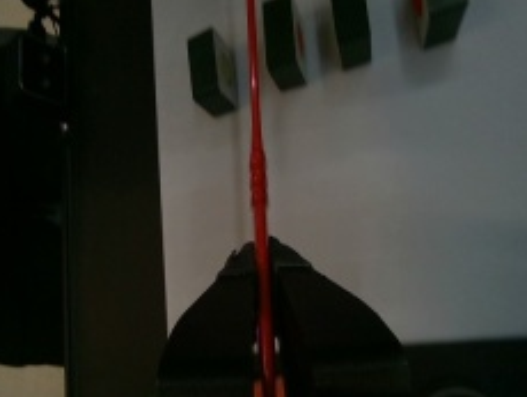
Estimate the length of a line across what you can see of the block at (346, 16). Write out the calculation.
Actual size ≈ 1.9 cm
Opposite edges: (335, 18), (367, 14)
Apparent size = √((367 − 335)² + (18 − 14)²) = 32 px
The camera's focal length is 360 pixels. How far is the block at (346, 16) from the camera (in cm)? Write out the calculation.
Distance = focal length × actual size / apparent size = 360 × 1.9 / 32 = 21.4 cm
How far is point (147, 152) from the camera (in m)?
0.313
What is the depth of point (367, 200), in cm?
24.4
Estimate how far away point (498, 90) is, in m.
0.220
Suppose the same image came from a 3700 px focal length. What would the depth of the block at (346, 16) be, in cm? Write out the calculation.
Distance = focal length × actual size / apparent size = 3700 × 1.9 / 32 = 219.7 cm
